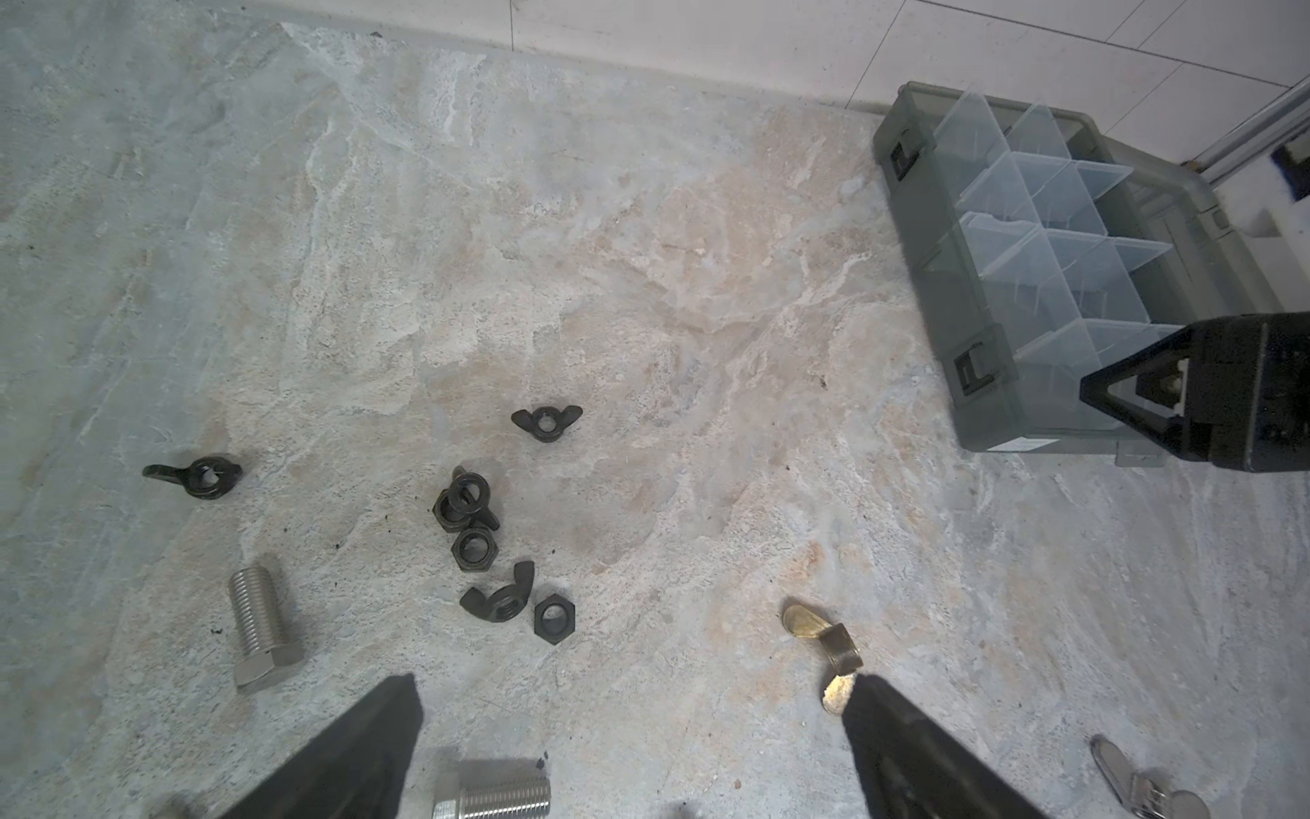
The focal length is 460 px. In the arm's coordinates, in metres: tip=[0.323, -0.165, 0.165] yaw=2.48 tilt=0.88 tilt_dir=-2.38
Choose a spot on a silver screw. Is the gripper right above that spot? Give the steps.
Silver screw: at (270, 661)
Going straight down, the gripper lands at: (574, 665)
Offset right in the picture ≈ -0.129 m
Offset up in the picture ≈ 0.005 m
Picture right, in the arm's axes = (cos(yaw), sin(yaw)) = (cos(2.48), sin(2.48)) = (-0.789, 0.614)
Picture up, in the arm's axes = (-sin(yaw), cos(yaw)) = (-0.614, -0.789)
Move = offset right × picture right + offset up × picture up = -0.129 × (-0.789, 0.614) + 0.005 × (-0.614, -0.789) = (0.099, -0.083) m
Target = tip + move = (0.323, -0.165) + (0.099, -0.083) = (0.422, -0.248) m
Length of the move = √(0.099² + (-0.083)²) = 0.129 m
Lined up (within 0.02 m)? 0.129 ≥ 0.02, so no
